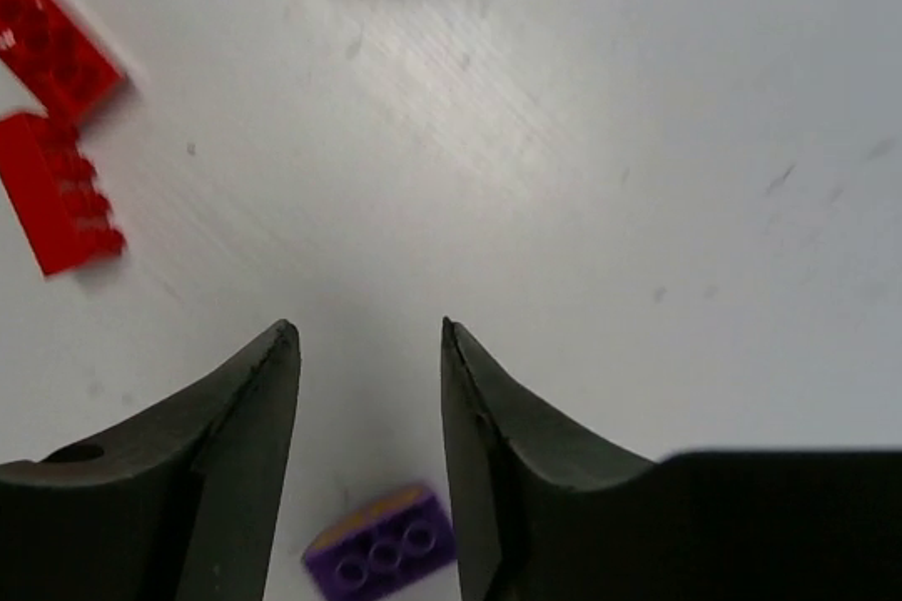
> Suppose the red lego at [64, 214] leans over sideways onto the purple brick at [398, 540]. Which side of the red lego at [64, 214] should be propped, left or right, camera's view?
right
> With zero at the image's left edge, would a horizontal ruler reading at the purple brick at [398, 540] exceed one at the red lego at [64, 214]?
yes
